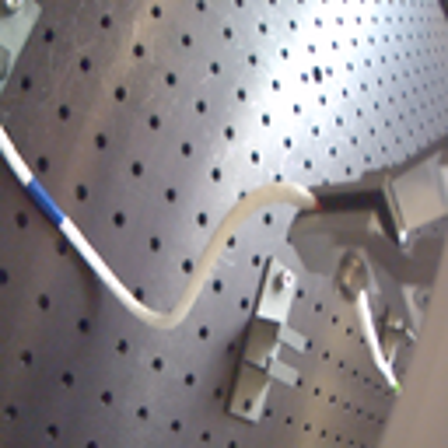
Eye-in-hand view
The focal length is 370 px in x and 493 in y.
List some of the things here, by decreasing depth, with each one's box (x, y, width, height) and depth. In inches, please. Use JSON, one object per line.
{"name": "silver metal bracket", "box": [228, 259, 80, 165], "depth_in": 10.1}
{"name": "metal plate", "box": [0, 0, 448, 448], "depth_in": 8.3}

